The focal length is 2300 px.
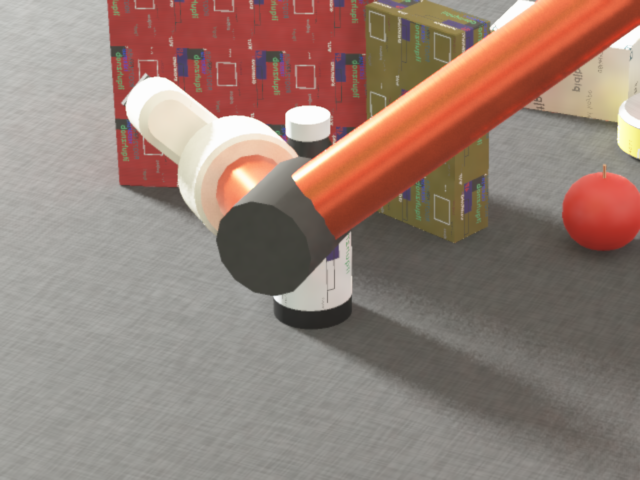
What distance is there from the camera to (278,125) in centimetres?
178.8

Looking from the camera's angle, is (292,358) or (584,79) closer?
(292,358)

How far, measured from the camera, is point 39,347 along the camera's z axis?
1600mm

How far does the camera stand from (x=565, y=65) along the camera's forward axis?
123.2 centimetres

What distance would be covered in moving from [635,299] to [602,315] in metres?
0.035

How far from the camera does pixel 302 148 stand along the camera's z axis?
1.567 metres

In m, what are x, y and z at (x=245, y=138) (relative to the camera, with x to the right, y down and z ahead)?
(-0.042, -0.058, 1.306)

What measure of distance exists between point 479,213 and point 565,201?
0.235 ft

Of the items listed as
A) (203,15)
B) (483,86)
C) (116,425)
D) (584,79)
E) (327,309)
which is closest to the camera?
(483,86)

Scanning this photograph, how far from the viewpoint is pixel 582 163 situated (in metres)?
1.850

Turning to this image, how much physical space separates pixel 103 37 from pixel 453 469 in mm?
795

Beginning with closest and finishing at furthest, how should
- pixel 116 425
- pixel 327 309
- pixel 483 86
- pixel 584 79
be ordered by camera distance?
pixel 483 86 < pixel 116 425 < pixel 327 309 < pixel 584 79

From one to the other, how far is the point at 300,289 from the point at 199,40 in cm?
26.1

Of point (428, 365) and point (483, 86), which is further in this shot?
point (428, 365)

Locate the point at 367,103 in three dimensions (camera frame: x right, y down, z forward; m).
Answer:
(0.036, -0.103, 1.745)

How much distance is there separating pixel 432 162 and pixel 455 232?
49.0 centimetres

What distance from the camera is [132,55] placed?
1.778 m

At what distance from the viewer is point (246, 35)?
175.8cm

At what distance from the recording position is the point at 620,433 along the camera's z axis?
148.3cm

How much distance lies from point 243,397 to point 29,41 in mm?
679

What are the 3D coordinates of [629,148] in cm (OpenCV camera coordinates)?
(24.8, -7.3, 185.0)

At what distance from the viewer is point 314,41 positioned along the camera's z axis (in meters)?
1.752
